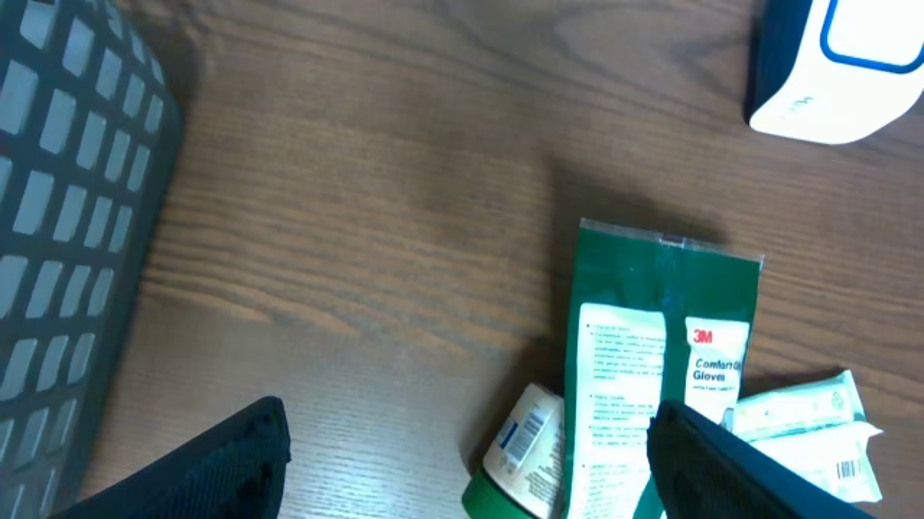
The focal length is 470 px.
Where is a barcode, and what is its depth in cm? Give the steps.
Pixel: (524, 438)
Opposite edges: (512, 459), (536, 416)
Size in the image = √((536 − 512)² + (459 − 416)²) = 49 px
Physical size ≈ 2.7 cm
Depth = focal length × physical size / size in the image = 470 × 2.7 / 49 = 25.9 cm
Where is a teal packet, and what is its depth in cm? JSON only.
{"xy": [661, 309], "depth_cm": 25.7}
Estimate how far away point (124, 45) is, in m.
0.236
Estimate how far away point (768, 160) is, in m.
0.353
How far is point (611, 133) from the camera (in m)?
0.347
